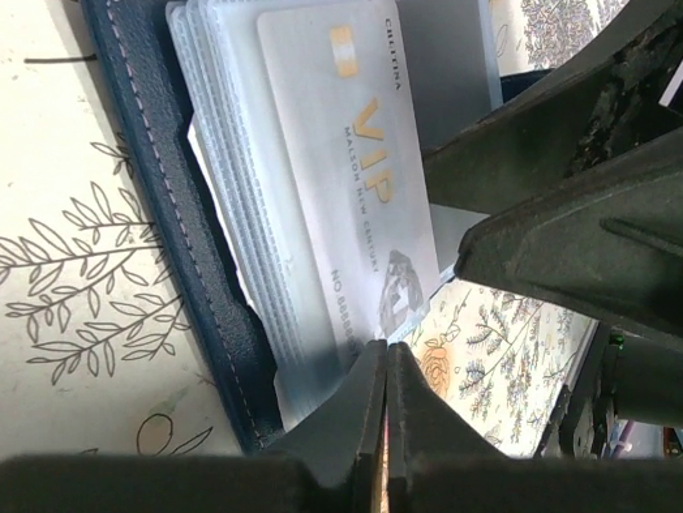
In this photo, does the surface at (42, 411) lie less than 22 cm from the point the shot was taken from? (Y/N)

Y.

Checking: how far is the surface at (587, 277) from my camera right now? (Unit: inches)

Roughly 5.4 in.

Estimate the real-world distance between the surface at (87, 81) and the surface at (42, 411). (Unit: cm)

Estimated: 5.6 cm.

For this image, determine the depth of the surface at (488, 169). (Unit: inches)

The camera is 6.8 in from the surface at (488, 169).

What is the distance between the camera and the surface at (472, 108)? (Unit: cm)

Maybe 19.6 cm.

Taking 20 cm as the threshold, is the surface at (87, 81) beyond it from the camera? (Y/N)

N.

